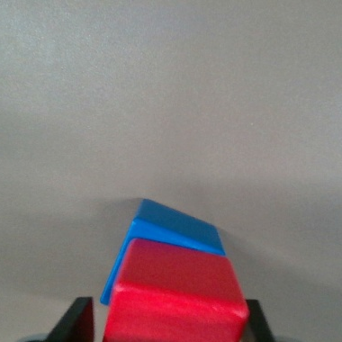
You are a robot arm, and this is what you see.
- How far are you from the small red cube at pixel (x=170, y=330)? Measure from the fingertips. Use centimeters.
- approximately 3.8 centimetres
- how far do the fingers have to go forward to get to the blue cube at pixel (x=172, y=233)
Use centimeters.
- approximately 1.7 centimetres
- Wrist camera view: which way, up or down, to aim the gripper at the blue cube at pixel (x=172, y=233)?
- up
